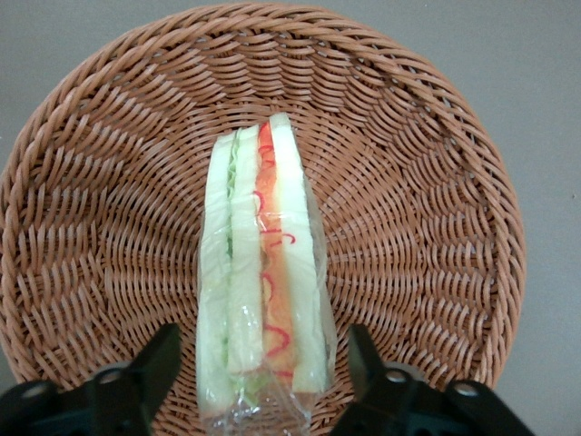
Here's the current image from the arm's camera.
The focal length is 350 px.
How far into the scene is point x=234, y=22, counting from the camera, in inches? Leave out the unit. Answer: 6.8
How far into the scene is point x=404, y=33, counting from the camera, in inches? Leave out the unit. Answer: 9.1
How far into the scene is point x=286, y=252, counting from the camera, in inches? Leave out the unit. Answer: 5.5
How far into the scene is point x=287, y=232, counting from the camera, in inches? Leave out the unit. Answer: 5.7
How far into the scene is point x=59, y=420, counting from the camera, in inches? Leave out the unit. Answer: 3.9
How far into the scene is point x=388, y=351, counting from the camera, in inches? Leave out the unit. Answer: 9.4
